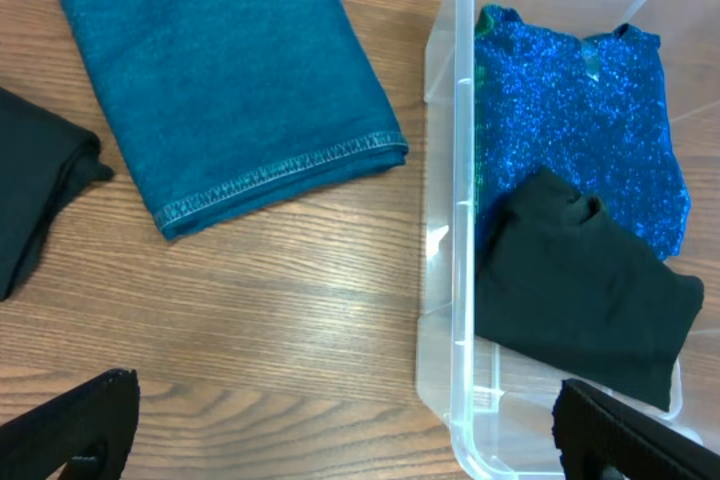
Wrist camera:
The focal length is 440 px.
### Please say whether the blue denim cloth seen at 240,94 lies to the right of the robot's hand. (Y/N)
N

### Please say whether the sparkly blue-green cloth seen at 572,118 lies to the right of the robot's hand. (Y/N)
Y

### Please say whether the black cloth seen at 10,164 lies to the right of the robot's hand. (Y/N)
N

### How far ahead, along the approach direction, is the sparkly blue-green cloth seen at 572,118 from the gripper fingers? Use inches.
13 inches.

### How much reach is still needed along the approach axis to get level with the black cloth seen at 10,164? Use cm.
Something like 23 centimetres.

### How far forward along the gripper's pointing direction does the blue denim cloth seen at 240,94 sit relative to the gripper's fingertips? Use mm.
The blue denim cloth seen at 240,94: 279 millimetres.

